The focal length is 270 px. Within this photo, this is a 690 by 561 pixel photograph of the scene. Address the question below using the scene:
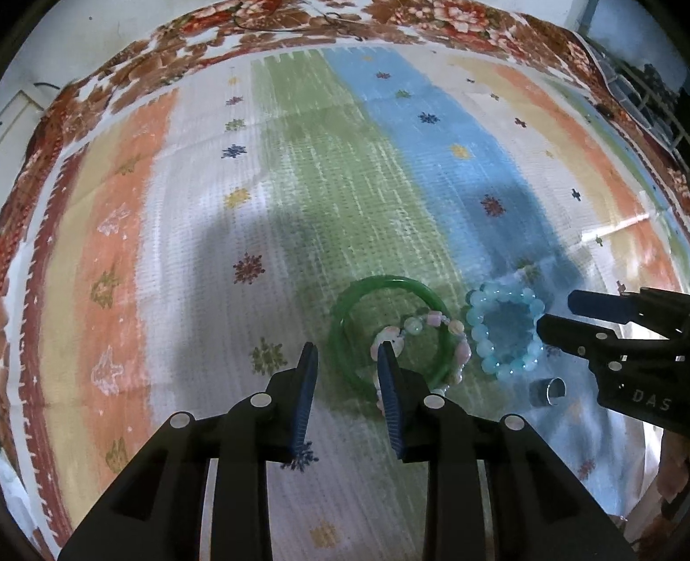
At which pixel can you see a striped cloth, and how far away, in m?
[298, 180], 0.195 m

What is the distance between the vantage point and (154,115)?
25.0cm

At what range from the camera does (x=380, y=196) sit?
19.1 cm

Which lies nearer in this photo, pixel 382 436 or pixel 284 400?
pixel 284 400

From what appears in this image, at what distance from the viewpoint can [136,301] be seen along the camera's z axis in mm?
155

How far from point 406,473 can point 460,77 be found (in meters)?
0.468

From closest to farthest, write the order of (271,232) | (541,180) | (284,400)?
(284,400)
(271,232)
(541,180)

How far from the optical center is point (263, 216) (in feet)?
0.597

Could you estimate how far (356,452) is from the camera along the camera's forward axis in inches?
5.08

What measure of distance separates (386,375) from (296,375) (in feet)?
0.111

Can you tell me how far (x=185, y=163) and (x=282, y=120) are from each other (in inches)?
4.05

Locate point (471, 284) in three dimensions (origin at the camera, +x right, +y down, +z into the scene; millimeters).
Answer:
(85, 2, 167)

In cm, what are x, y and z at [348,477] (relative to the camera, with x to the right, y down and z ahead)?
(0.2, 11.0, 12.2)

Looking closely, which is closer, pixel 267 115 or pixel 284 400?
pixel 284 400

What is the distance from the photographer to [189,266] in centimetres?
16.7

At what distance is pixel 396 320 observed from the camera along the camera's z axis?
15.8 centimetres

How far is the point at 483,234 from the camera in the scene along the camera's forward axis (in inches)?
7.14

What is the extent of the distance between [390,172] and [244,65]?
317 millimetres
